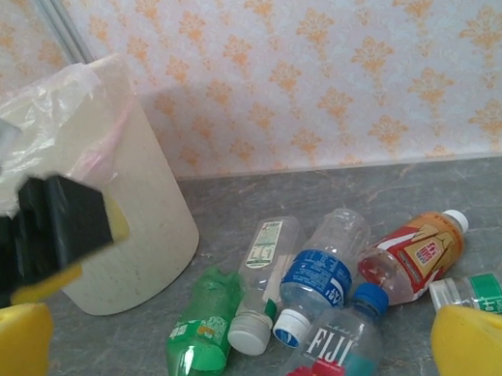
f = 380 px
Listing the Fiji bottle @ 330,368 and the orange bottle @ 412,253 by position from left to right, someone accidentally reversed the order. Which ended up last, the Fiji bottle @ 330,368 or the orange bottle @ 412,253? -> the Fiji bottle
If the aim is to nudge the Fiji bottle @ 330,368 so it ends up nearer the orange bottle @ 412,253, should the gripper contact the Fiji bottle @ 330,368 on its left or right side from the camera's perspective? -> left
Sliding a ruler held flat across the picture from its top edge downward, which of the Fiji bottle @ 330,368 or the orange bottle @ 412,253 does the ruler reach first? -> the orange bottle
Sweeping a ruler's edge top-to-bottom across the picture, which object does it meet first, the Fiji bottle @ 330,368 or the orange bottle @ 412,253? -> the orange bottle
